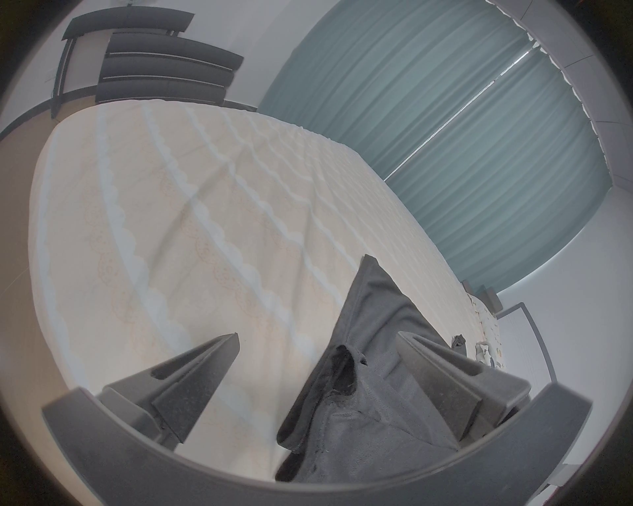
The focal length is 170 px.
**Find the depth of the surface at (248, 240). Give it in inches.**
6.5 in

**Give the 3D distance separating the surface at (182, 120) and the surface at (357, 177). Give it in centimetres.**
58.2 cm

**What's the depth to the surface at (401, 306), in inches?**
10.5 in

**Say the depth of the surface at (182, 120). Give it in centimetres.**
19.0 cm

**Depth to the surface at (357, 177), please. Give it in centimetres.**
62.4 cm

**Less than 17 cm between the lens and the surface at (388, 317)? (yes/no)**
no

